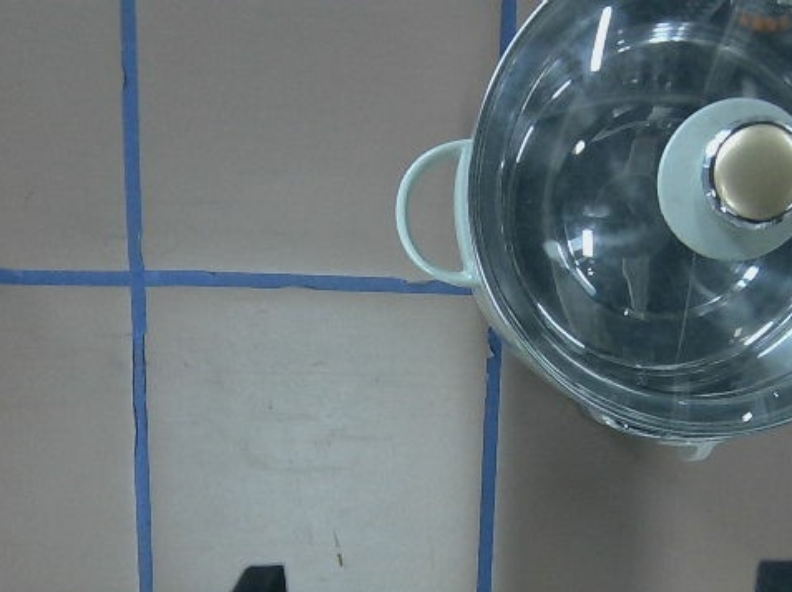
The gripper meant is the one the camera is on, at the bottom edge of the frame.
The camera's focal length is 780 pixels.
### Tell the distance of the fingers tips to the lid at (718,186). In inches, please. A rough figure will do. Just the number.
9

